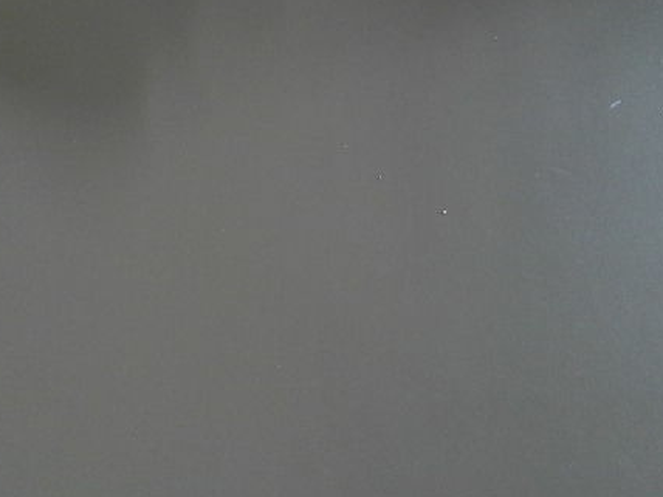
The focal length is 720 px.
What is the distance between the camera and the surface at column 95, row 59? 412mm
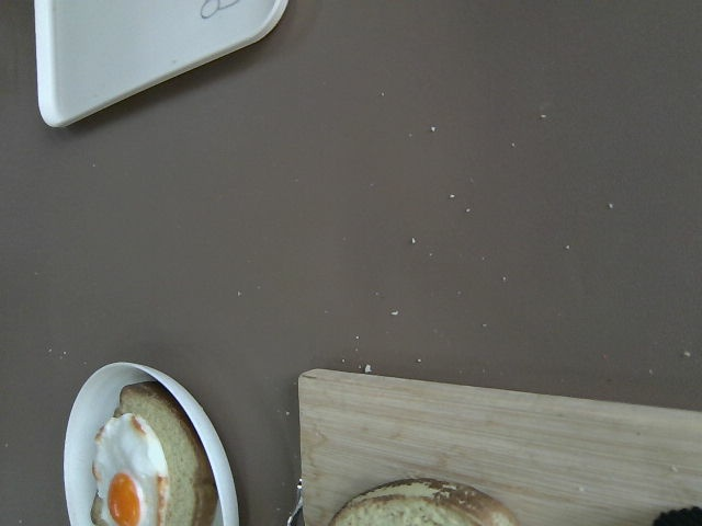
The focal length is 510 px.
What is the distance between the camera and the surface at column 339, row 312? 293mm
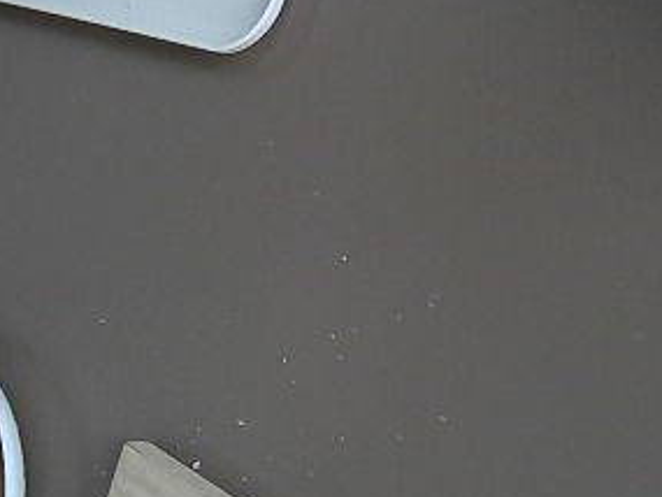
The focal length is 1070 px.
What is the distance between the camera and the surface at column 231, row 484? 524mm
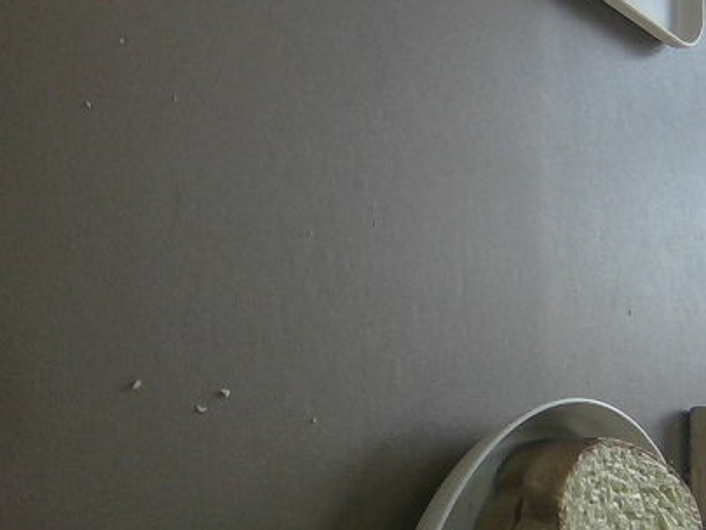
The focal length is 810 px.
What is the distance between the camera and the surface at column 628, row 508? 302mm
